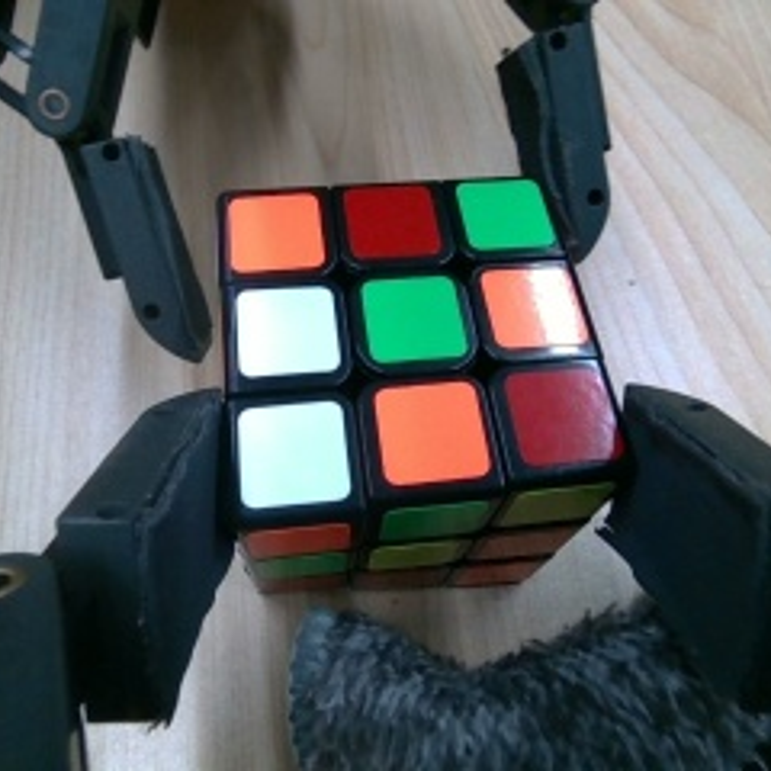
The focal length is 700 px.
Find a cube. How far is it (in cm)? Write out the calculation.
Pixel: (425, 435)
Opposite edges: (228, 393), (604, 378)
Apparent span = √((604 - 228)² + (393 - 378)²) = 376 px
Physical span ≈ 4.7 cm
Distance = focal length · physical span / apparent span = 700 · 4.7 / 376 = 8.8 cm
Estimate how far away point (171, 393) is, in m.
0.159
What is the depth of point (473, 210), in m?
0.098
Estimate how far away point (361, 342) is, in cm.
8.8
